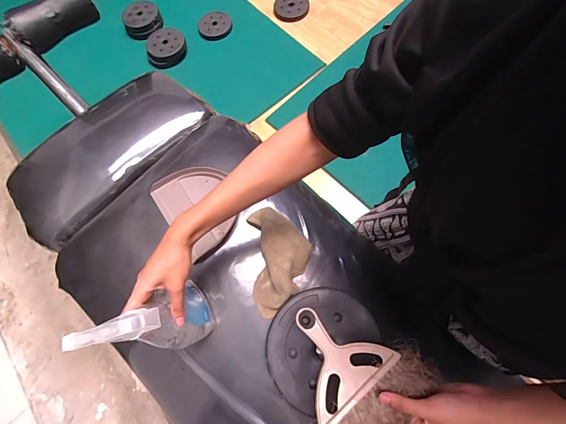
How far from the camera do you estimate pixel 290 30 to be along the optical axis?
158.0cm

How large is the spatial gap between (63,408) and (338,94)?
126.7cm

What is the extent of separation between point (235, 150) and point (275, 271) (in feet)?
0.844

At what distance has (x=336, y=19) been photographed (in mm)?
1530

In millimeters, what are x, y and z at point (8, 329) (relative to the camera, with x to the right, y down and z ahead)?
(-945, 399, 1153)

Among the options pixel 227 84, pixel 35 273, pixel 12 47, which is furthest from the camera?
pixel 227 84

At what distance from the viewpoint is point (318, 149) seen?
362 millimetres

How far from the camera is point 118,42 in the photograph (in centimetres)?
162.7

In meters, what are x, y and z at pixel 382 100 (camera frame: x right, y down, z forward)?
(0.084, -0.095, 0.271)

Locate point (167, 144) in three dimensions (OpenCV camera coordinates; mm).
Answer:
(-257, -152, 718)

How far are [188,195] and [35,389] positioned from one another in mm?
971

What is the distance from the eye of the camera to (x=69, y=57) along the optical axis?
1.636 meters

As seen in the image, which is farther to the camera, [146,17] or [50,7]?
[146,17]

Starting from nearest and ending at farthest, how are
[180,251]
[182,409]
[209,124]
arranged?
1. [180,251]
2. [182,409]
3. [209,124]

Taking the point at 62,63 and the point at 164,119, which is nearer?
the point at 164,119

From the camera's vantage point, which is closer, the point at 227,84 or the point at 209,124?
the point at 209,124

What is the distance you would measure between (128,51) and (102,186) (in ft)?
4.446

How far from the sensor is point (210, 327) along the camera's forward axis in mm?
519

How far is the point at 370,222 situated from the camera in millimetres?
661

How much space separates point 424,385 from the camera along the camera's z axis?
0.402 meters

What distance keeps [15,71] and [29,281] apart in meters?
0.734

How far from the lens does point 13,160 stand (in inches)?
53.96

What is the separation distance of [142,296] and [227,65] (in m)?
1.439
